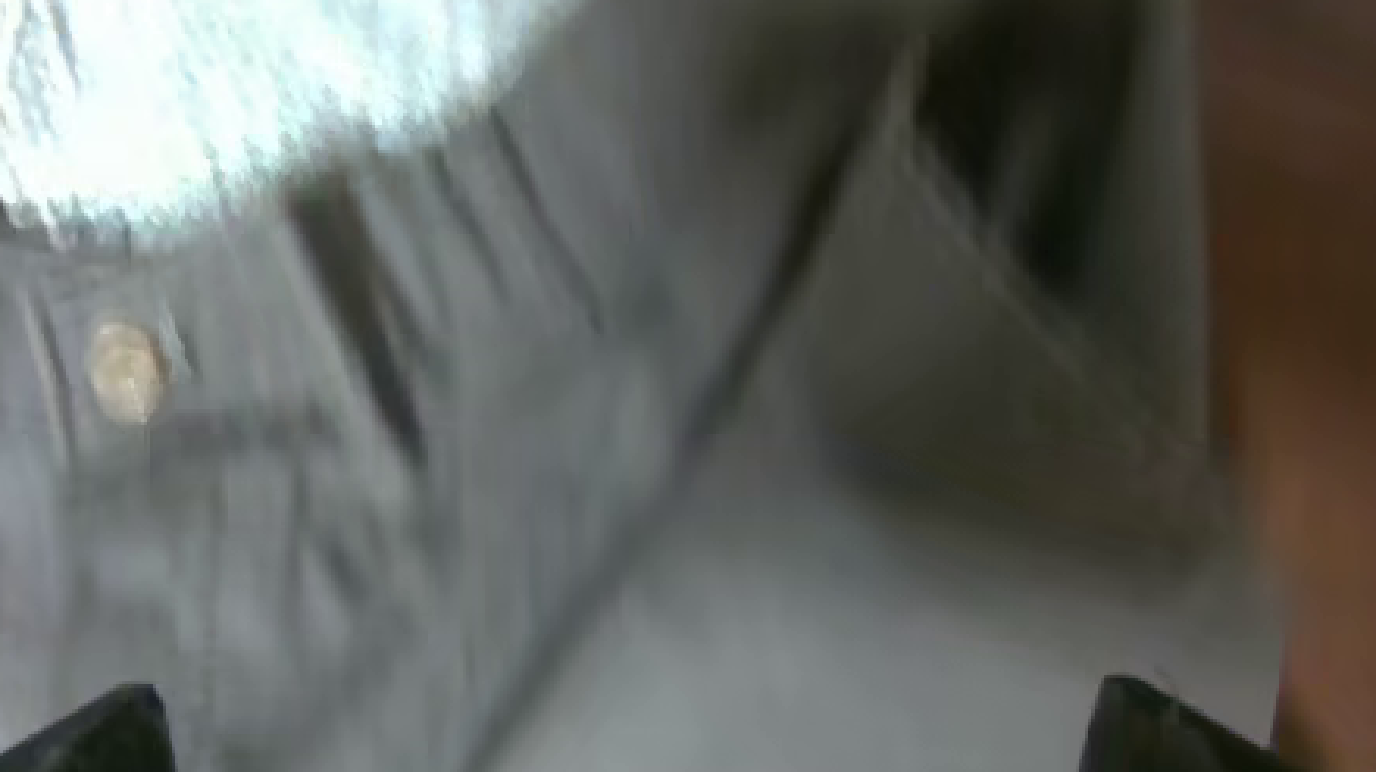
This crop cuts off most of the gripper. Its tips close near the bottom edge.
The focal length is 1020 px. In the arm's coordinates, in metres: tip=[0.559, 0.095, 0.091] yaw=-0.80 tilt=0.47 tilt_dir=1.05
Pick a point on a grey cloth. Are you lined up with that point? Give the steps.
Grey cloth: pixel (855, 89)
Going straight down, the gripper lands at: (691, 595)
Gap right in the picture ~ 0.029 m
Gap up in the picture ~ 0.092 m
Picture right, in the arm's axes = (cos(yaw), sin(yaw)) = (cos(-0.80), sin(-0.80)) = (0.697, -0.717)
Picture up, in the arm's axes = (-sin(yaw), cos(yaw)) = (0.717, 0.697)
Move = gap right * picture right + gap up * picture up = 0.029 * (0.697, -0.717) + 0.092 * (0.717, 0.697) = (0.086, 0.043) m
Goal = tip + move = (0.559, 0.095) + (0.086, 0.043) = (0.645, 0.138) m
Length of the move = sqrt(0.086**2 + 0.043**2) = 0.096 m
Lined up (within 0.02 m)? 0.096 >= 0.02, so no
